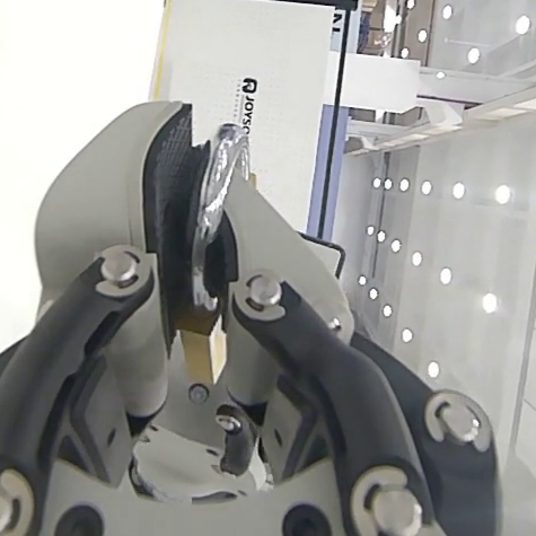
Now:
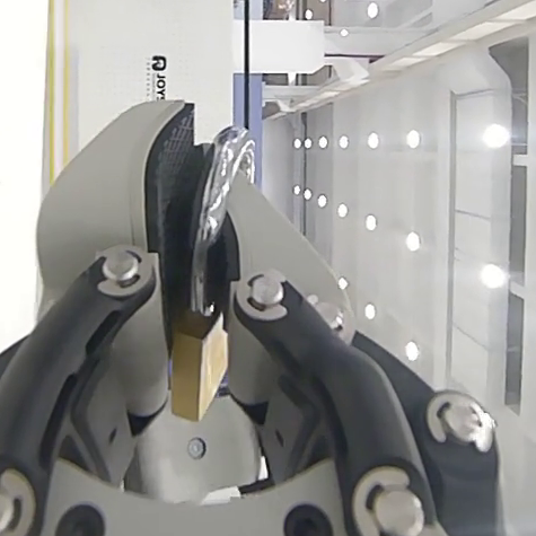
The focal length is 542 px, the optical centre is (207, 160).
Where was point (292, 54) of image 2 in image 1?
[383, 92]
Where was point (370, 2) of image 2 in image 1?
[472, 47]
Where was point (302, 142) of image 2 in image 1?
[382, 182]
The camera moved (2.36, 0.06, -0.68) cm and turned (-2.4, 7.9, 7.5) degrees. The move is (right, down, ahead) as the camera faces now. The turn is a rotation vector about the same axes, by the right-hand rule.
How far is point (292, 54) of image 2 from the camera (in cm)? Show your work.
Same point in image 1: (383, 92)
Lens distortion: small
Corrected for the turn = (383, 92) rotated by (2.4, -7.9, -7.5) degrees = (293, 54)
Shift in x = 293 - 292 = 1 px, too small to triangulate
Depth: about 763.6 cm
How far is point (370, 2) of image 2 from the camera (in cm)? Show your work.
Same point in image 1: (472, 47)
Lens distortion: small
Corrected for the turn = (472, 47) rotated by (2.4, -7.9, -7.5) degrees = (370, 2)
Shift in x = 370 - 370 = 0 px, too small to triangulate
Depth: about 789.2 cm
